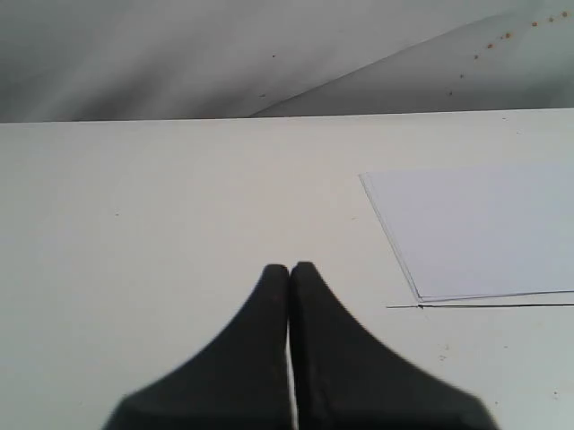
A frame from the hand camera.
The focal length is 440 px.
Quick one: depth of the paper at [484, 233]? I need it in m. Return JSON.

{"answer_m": 0.461}

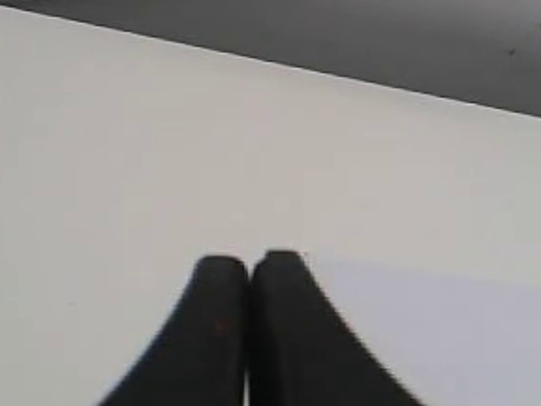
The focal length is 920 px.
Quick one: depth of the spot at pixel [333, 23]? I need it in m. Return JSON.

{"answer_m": 0.838}

